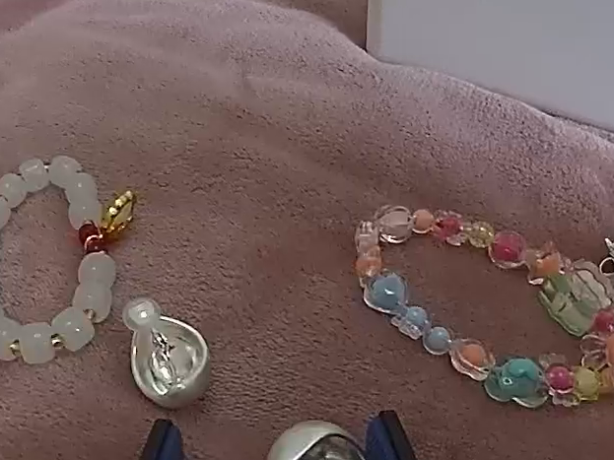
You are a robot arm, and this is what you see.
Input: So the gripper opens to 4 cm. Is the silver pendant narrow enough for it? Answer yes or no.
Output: yes
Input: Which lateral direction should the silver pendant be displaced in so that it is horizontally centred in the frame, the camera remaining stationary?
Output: right
